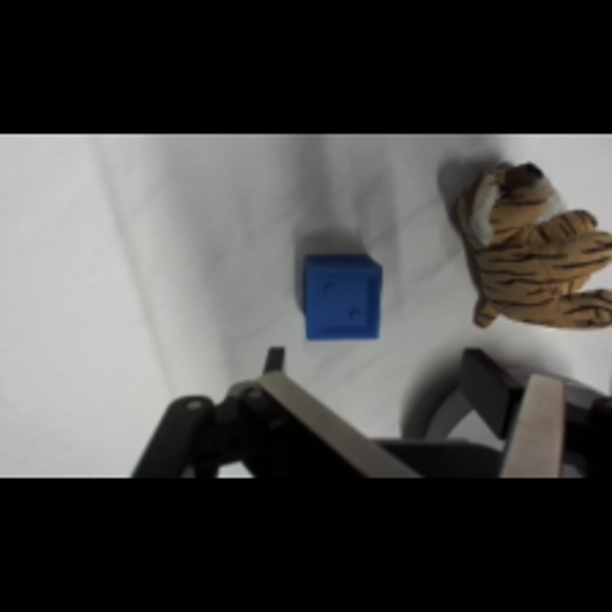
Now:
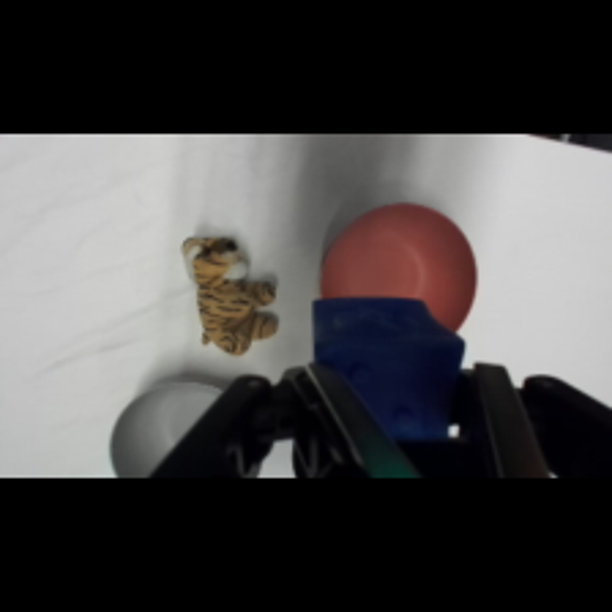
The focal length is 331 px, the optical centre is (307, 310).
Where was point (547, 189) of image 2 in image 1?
out of view
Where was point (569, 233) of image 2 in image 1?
out of view
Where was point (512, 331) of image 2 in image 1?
out of view
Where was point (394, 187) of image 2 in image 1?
out of view
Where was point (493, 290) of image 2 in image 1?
out of view
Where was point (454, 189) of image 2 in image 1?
out of view
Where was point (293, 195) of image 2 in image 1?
out of view
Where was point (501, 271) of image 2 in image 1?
out of view
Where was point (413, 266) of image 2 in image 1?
out of view
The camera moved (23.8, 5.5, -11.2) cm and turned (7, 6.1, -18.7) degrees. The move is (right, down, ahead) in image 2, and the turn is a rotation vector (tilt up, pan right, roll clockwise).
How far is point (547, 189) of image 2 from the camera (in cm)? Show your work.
Same point in image 1: out of view, so can't triangulate
Depth by eye: about 42.0 cm
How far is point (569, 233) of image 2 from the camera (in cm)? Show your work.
Same point in image 1: out of view, so can't triangulate
Depth by eye: about 43.3 cm
